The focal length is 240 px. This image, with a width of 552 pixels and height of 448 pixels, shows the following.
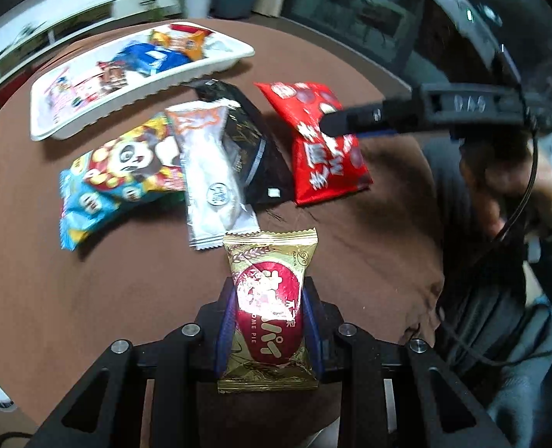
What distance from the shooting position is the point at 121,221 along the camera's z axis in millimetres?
142

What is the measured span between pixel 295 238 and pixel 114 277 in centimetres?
11.8

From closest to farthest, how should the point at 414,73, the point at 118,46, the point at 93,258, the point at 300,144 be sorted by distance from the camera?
the point at 93,258
the point at 300,144
the point at 118,46
the point at 414,73

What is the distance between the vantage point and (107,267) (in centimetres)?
12.8

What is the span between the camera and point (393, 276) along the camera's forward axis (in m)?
0.157

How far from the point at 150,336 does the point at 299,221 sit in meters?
0.124

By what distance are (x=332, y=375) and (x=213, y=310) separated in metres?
0.052

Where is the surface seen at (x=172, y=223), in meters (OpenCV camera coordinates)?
(-0.069, 0.000, 0.149)

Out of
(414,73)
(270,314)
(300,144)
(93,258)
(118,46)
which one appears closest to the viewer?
(270,314)

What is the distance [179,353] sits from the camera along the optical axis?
0.063m

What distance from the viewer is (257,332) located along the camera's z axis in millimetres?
99

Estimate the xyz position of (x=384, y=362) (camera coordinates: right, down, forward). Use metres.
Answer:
(0.037, 0.046, 0.065)

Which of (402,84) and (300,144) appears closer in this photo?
(300,144)

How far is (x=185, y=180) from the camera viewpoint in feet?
0.459

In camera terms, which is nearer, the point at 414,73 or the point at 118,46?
the point at 118,46

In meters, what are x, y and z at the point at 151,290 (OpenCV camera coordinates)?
(-0.076, 0.041, 0.129)

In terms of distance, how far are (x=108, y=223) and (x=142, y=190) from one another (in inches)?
1.60

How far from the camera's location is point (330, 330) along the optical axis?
8.0cm

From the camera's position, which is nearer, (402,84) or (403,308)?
(403,308)

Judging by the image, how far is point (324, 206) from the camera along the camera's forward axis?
0.176 m

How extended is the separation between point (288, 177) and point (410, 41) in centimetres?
236.5

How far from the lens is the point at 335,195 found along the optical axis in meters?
0.178

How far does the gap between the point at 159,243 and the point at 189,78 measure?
195 millimetres
